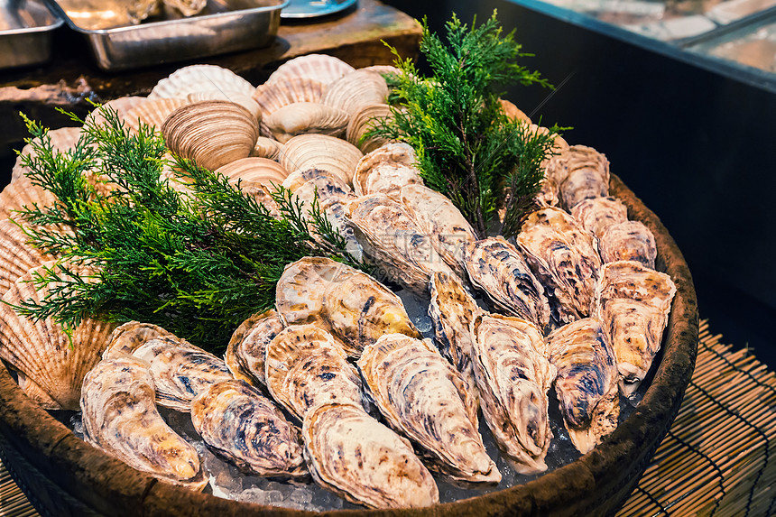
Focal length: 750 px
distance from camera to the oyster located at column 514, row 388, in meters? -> 0.474
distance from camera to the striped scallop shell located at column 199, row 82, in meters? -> 0.844
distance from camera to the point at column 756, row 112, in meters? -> 0.804
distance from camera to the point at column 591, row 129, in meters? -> 1.021
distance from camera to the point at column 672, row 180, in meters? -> 0.934
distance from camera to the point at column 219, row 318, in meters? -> 0.550
